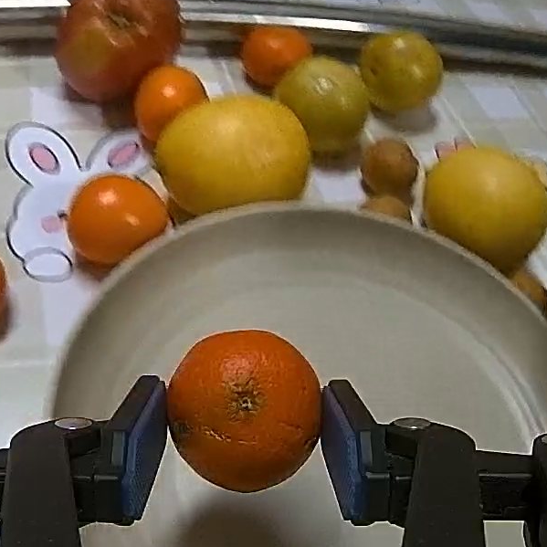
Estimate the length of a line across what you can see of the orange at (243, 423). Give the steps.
Physical span ≈ 3.6 cm
Edges: (243, 331), (243, 491)
Span in the image = 491 - 331 = 160 px
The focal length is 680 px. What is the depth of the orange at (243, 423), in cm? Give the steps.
Depth = focal length × physical span / span in the image = 680 × 3.6 / 160 = 15.3 cm
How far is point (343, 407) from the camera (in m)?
0.130
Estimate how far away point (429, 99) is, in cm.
35.6
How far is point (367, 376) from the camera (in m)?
0.248
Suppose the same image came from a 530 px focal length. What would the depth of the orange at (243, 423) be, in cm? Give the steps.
Depth = focal length × physical span / span in the image = 530 × 3.6 / 160 = 11.9 cm
